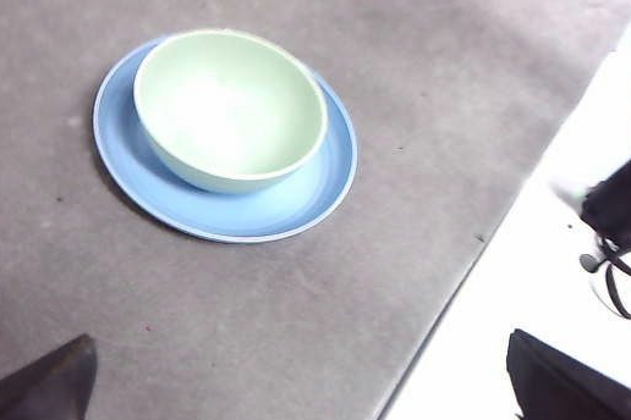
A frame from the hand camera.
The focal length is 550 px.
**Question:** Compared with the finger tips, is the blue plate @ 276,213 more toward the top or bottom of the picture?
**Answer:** Top

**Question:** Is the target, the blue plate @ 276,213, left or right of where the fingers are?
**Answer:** left

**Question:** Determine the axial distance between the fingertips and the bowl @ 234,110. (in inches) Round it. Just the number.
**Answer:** 14

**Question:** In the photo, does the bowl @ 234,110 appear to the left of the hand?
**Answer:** Yep

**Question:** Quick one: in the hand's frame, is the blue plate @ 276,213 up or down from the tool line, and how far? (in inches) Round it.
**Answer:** 3 down

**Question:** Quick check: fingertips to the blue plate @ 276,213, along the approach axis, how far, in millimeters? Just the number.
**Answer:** 288

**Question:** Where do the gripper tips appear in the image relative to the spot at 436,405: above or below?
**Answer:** Above

